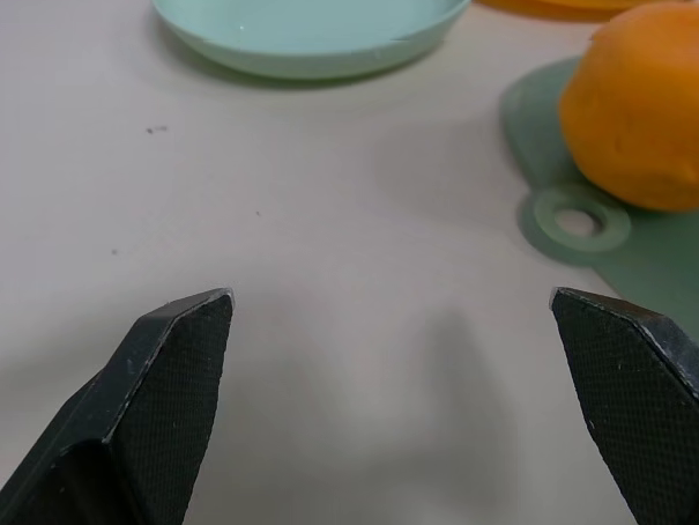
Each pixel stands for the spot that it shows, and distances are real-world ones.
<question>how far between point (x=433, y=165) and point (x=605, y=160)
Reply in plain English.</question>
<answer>roughly 66 mm</answer>
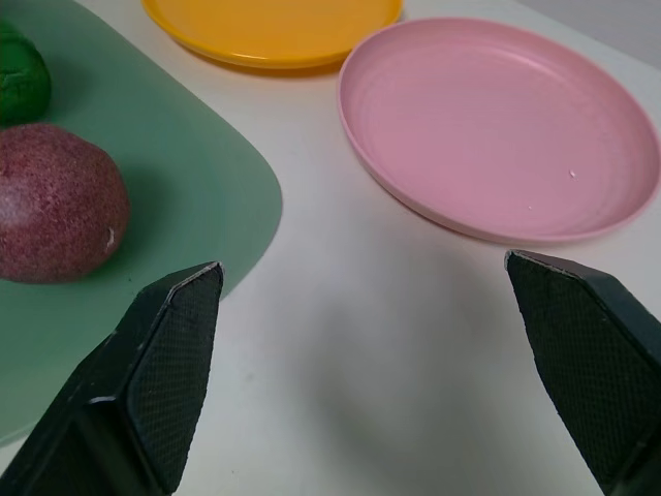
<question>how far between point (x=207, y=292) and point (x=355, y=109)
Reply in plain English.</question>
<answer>roughly 204 mm</answer>
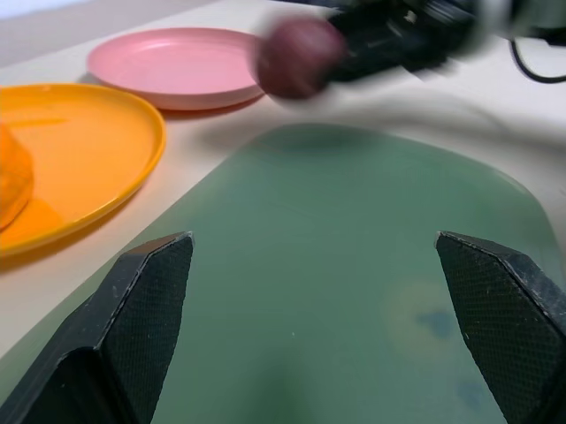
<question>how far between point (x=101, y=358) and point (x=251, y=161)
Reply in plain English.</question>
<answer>roughly 206 mm</answer>
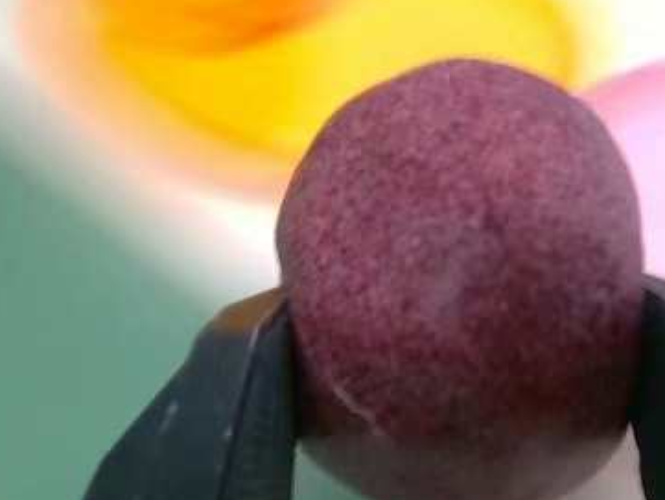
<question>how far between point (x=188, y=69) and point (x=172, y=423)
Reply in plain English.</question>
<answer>roughly 201 mm</answer>
